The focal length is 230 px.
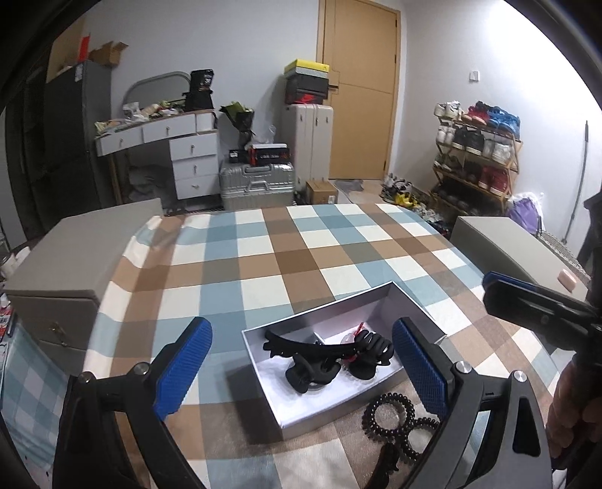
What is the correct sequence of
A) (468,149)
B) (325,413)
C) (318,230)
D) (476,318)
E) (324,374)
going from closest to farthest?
1. (325,413)
2. (324,374)
3. (476,318)
4. (318,230)
5. (468,149)

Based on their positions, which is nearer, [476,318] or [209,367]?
[209,367]

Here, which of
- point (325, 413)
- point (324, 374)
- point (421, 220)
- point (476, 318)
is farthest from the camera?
point (421, 220)

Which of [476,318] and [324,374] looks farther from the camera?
[476,318]

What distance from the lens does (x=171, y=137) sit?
1.222 meters

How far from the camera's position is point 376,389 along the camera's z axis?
16.5cm

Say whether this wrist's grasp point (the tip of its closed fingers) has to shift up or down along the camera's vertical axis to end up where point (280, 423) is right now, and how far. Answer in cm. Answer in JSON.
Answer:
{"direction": "down", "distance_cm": 8.1}

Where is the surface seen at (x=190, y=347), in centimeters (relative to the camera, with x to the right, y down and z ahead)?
(-4.7, 3.8, 8.5)

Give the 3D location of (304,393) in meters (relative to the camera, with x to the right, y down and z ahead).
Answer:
(0.003, 0.137, 0.205)

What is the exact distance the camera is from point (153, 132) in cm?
115.2

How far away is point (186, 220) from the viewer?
1.623 ft

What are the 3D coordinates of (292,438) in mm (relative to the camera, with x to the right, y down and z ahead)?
(-9, 168, 166)

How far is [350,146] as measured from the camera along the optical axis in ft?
6.915

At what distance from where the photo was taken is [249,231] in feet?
1.541

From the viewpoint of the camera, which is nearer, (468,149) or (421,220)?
(421,220)

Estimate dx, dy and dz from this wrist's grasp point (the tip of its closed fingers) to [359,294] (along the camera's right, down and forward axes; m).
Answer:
(0.063, 0.006, 0.112)

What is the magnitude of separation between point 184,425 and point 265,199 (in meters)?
1.378

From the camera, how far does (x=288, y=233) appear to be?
47.0 cm

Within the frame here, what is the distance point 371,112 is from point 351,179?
0.770 m

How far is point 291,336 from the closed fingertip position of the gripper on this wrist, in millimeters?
110

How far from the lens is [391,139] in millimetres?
2133

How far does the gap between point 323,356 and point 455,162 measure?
1.740 meters

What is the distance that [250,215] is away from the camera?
0.531 meters

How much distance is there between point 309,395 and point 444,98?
2271 mm

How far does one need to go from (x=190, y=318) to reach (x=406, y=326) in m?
0.271

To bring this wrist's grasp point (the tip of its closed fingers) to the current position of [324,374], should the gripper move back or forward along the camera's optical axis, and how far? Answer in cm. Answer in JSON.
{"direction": "forward", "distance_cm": 6.8}

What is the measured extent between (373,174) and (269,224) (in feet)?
7.240
